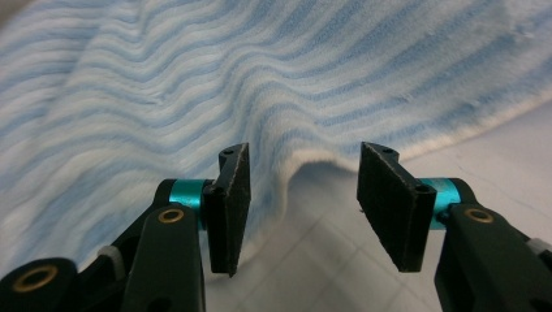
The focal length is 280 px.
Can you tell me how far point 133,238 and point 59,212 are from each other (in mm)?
72

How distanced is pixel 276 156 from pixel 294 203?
2.5cm

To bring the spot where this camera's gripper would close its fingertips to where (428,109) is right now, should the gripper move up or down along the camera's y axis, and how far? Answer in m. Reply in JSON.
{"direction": "up", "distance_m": 0.030}

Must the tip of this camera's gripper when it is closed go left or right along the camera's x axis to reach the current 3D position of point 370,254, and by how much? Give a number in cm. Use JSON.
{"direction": "right", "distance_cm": 2.8}

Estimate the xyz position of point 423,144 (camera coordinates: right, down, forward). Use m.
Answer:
(0.070, -0.005, 0.132)

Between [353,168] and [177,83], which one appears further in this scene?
[177,83]

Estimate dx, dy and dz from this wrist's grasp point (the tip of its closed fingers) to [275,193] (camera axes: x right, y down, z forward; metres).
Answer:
(-0.009, 0.008, -0.004)

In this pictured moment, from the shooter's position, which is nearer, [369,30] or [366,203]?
[366,203]

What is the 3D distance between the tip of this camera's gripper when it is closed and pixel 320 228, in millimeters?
26

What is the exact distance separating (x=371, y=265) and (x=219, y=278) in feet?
0.196

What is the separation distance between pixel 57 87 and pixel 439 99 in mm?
220

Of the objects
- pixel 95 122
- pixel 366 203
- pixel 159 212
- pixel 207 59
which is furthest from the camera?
pixel 207 59

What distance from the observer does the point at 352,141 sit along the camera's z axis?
0.405 feet

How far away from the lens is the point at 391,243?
0.078 m

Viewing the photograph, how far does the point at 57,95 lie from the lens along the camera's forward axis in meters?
0.169

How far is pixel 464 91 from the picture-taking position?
14.4 cm

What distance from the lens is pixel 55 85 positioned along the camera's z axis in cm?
17.3

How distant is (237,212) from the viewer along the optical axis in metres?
0.079

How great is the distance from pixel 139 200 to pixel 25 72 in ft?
0.478

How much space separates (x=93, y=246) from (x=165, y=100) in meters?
0.091

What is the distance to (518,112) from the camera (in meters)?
0.136

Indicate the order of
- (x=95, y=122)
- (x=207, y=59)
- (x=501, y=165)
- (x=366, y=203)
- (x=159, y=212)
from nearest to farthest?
1. (x=159, y=212)
2. (x=366, y=203)
3. (x=501, y=165)
4. (x=95, y=122)
5. (x=207, y=59)

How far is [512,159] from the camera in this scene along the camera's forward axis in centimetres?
12.4

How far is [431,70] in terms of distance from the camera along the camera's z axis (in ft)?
0.498

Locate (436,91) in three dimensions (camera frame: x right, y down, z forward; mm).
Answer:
(84, -33, 147)

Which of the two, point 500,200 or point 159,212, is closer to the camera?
point 159,212

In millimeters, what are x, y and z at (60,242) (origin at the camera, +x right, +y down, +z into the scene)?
(-81, 33, 105)
